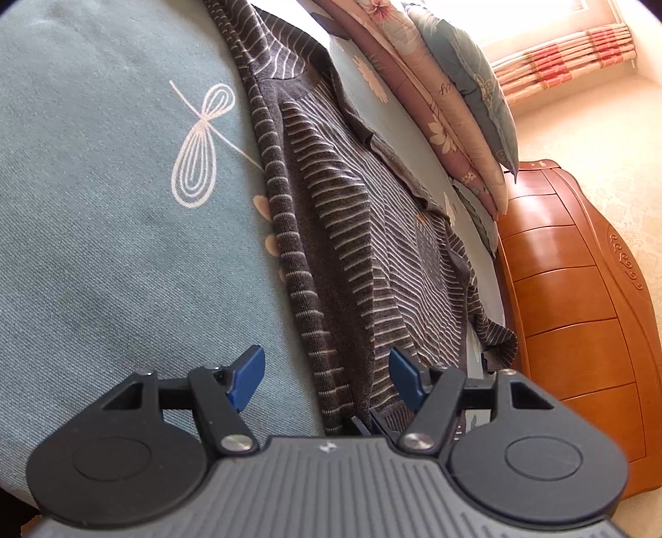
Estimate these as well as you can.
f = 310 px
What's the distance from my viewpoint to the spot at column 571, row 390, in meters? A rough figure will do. 0.68 m
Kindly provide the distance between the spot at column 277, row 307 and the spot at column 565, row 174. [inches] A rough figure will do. 73 in
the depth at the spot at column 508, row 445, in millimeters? 51 mm
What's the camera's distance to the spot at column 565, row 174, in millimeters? 1278 mm
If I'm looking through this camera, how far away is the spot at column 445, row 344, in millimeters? 421 mm
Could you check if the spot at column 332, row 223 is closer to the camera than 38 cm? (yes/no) yes
